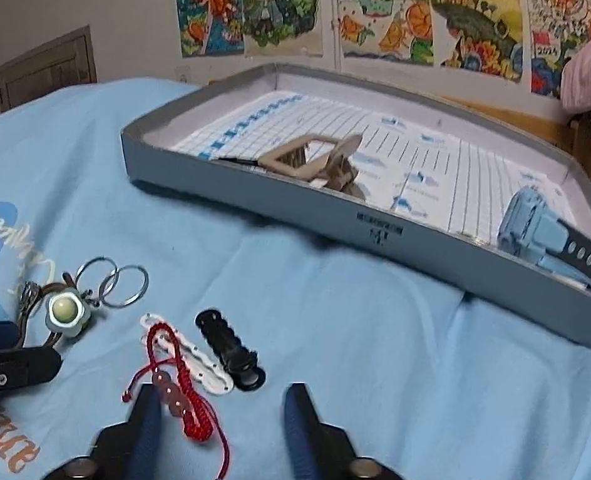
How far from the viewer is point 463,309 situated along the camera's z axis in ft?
0.589

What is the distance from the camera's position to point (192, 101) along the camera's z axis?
0.311 meters

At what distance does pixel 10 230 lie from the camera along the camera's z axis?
20.5 centimetres

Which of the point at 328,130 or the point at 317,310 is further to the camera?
the point at 328,130

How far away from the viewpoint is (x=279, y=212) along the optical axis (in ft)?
0.700

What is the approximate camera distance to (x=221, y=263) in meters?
0.204

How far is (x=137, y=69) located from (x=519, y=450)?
1.537m

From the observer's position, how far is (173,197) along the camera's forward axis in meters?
0.253

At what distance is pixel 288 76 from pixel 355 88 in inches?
3.05

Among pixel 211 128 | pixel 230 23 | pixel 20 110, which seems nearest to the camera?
pixel 211 128

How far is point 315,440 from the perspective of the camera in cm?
9.0

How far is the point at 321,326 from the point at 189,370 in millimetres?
60

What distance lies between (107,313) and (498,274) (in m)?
0.191

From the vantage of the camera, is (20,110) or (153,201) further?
(20,110)

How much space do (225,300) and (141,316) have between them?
41 millimetres

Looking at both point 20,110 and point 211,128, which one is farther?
point 20,110

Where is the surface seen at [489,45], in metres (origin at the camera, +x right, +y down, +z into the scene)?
(0.540, -0.528, 0.847)

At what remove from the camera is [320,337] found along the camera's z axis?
161 mm

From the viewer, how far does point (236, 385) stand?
13.7 cm

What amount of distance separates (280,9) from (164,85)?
843 millimetres

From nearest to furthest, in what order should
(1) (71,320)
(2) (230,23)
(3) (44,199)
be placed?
(1) (71,320) < (3) (44,199) < (2) (230,23)

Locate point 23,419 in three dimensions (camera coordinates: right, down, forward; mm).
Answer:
(-95, 62, 100)

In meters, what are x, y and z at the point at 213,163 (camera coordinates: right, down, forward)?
(-0.045, -0.044, 0.213)
